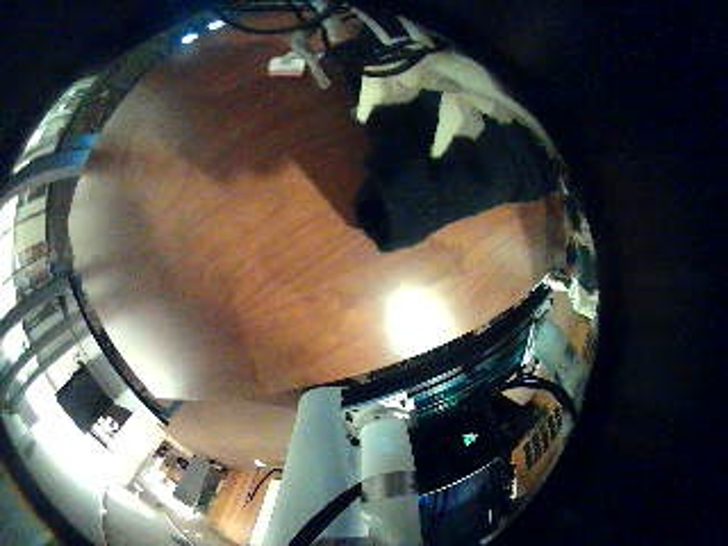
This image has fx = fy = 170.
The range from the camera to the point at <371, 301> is 14 centimeters.
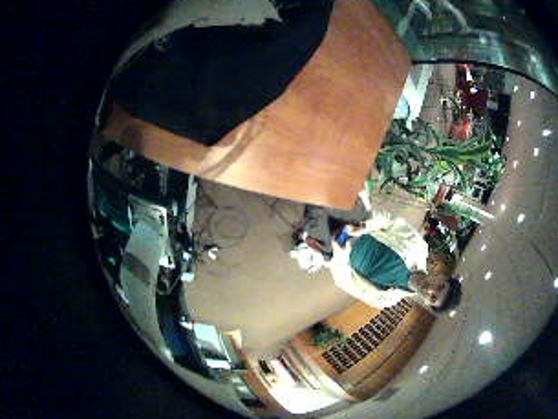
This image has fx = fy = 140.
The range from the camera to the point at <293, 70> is 17 centimeters.
